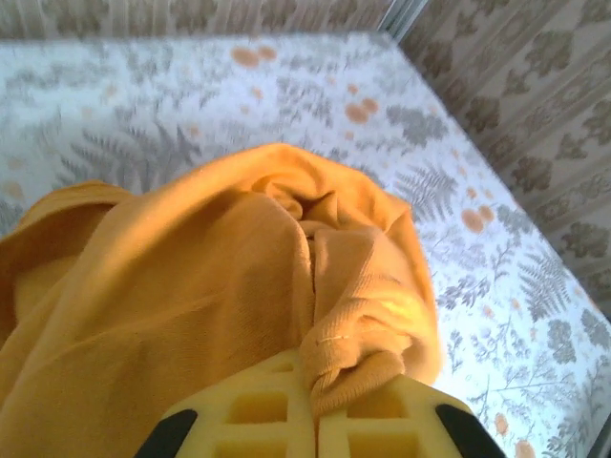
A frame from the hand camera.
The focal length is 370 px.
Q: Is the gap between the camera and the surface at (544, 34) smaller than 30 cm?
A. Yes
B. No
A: B
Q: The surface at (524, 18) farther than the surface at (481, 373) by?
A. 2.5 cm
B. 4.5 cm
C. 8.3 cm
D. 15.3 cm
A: D
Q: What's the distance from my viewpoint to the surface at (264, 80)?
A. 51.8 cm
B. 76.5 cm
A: A
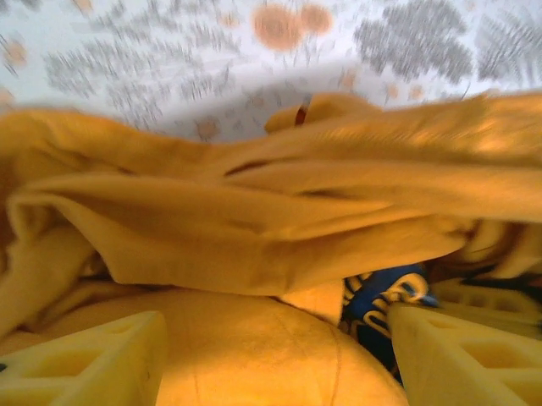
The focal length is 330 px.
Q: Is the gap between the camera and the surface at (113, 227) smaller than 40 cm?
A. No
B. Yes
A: B
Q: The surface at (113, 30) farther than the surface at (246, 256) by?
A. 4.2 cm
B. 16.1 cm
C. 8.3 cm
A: C
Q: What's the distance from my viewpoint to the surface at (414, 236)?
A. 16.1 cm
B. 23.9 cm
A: A
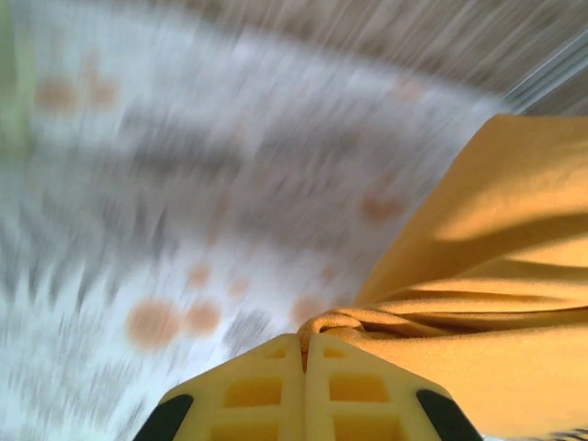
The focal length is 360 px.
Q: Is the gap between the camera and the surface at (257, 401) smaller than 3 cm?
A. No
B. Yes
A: A
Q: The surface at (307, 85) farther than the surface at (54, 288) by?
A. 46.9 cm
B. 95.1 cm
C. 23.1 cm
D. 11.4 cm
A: C
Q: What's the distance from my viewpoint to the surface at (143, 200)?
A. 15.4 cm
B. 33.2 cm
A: B
